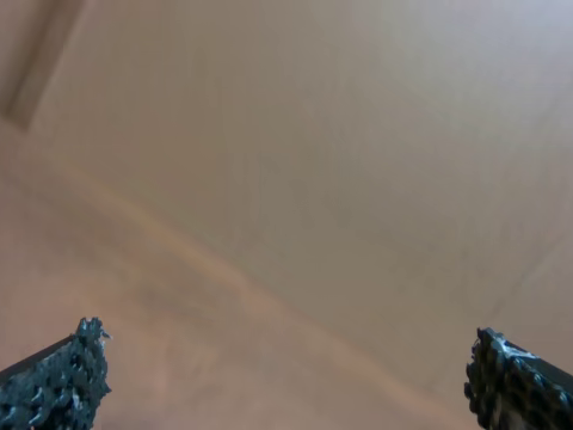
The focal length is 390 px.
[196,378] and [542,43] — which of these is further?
[542,43]

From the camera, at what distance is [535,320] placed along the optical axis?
61.3 cm

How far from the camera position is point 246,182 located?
0.628 m

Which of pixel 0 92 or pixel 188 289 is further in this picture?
pixel 0 92

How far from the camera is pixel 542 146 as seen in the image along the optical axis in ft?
1.842

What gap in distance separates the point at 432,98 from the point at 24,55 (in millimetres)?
665

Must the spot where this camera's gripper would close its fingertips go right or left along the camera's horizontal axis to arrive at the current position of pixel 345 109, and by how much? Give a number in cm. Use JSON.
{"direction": "right", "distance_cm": 8.9}

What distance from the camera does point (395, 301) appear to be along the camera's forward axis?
636 mm

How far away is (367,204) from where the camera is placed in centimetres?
61.0

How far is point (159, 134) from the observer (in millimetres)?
632

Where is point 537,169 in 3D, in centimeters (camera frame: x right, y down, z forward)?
(37.5, -6.9, 56.9)

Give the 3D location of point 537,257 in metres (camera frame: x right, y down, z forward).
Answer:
(0.392, 0.066, 0.594)

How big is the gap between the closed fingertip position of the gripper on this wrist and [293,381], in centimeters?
41.8

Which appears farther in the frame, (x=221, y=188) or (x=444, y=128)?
(x=221, y=188)

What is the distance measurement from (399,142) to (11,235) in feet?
1.693

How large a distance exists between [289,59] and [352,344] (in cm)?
47.0

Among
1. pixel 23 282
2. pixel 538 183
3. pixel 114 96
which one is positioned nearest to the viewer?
pixel 23 282

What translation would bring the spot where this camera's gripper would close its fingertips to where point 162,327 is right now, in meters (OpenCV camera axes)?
(-0.138, 0.092, 0.337)

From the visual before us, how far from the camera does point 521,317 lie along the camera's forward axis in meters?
0.615

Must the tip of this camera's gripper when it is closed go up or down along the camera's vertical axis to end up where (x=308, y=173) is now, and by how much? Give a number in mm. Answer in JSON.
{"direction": "up", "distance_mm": 99}

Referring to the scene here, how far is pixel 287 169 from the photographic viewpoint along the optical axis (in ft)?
2.019

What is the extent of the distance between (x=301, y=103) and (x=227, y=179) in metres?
0.168

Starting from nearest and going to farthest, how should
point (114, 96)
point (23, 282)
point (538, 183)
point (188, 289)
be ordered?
1. point (23, 282)
2. point (188, 289)
3. point (538, 183)
4. point (114, 96)

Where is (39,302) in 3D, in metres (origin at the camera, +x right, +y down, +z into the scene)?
(-0.233, 0.083, 0.369)

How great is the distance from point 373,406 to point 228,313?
0.770 feet

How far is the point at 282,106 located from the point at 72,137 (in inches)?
14.09

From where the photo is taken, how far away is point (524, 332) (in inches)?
24.40
